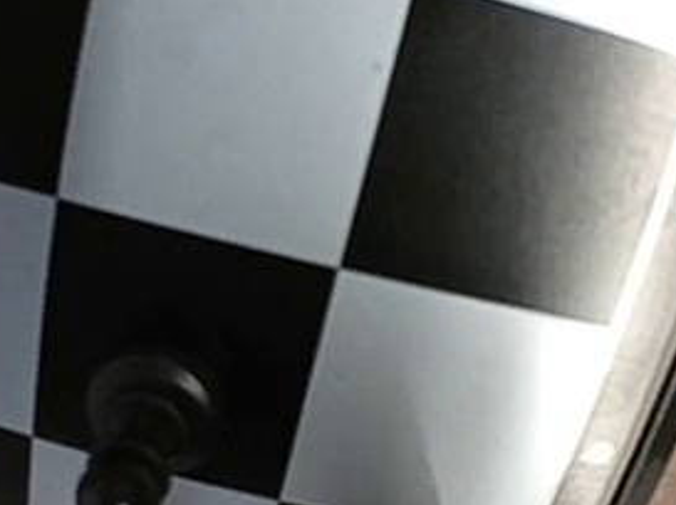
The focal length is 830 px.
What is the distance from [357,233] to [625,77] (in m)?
0.032

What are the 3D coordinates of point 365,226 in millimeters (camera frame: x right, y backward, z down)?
(3, -87, -3)

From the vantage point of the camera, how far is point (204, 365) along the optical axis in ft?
0.302

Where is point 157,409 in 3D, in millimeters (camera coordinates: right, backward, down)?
(-19, -86, 17)

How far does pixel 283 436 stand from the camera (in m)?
0.096

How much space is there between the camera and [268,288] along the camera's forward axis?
89 mm

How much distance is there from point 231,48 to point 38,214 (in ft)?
0.093

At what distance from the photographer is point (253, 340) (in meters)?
0.092

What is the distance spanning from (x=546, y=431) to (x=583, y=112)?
0.038 m

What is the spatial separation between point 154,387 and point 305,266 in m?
0.021

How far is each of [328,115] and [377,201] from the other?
0.034 feet

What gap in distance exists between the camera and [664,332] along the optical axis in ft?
0.297

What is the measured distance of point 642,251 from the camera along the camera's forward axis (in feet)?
0.286

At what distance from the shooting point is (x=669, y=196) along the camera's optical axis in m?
0.085

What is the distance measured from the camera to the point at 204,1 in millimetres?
79

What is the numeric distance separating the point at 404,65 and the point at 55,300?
47 millimetres

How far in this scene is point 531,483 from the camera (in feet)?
0.320

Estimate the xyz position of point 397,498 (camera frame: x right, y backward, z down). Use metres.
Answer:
(0.007, -0.099, 0.030)
